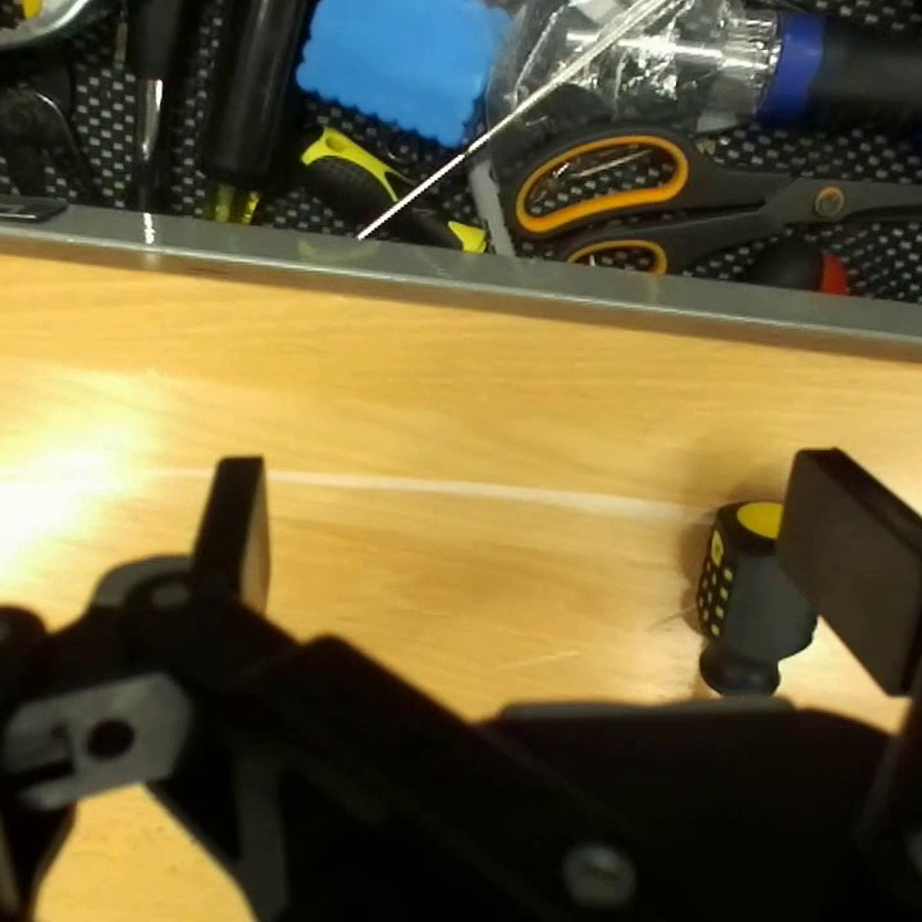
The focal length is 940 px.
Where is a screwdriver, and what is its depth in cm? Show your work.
Pixel: (250, 119)
Edges: (212, 102), (294, 115)
Apparent span = sqrt((294 - 212)^2 + (115 - 102)^2) = 83 px
Real span ≈ 3.6 cm
Distance from the camera = focal length * real span / apparent span = 940 * 3.6 / 83 = 40.8 cm
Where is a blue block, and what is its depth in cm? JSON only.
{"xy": [397, 53], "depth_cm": 39.8}
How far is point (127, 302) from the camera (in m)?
0.311
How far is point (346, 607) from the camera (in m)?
0.349
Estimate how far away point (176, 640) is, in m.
0.103
